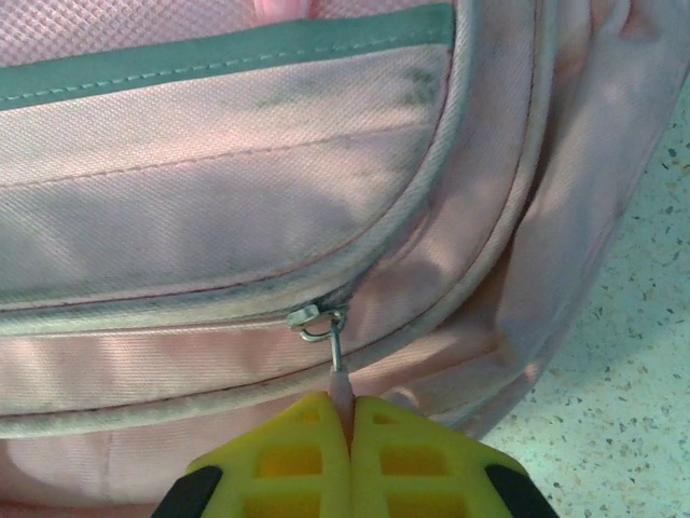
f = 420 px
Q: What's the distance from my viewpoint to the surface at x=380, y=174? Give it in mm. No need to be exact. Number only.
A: 88
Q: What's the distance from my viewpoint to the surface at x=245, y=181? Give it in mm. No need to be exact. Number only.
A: 89
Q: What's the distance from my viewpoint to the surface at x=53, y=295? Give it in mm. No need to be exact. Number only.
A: 91
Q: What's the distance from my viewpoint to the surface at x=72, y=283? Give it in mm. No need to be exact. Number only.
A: 90
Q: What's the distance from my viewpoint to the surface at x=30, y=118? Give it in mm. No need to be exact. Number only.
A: 93
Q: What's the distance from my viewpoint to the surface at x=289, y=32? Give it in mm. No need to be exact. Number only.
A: 86
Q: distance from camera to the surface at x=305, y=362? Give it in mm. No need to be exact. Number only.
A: 102
